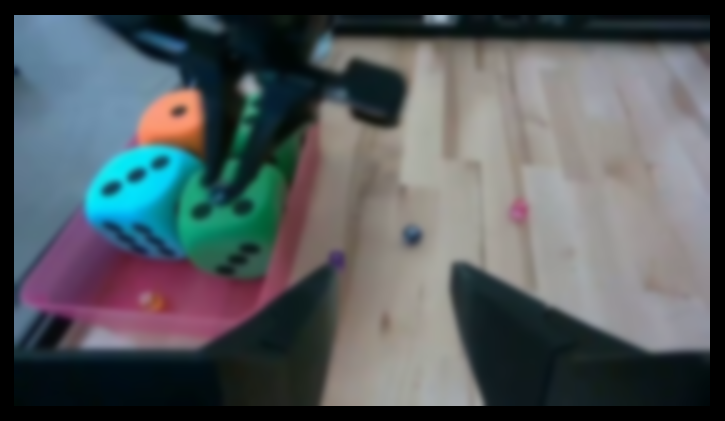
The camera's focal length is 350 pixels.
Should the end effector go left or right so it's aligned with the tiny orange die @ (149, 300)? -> Going by the photo, left.
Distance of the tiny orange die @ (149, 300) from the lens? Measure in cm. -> The depth is 30.3 cm.
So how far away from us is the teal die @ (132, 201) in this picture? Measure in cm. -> About 28.4 cm.
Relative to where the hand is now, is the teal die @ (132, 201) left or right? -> I'm going with left.
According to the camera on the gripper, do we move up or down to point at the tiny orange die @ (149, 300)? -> Down, as the camera sees it.
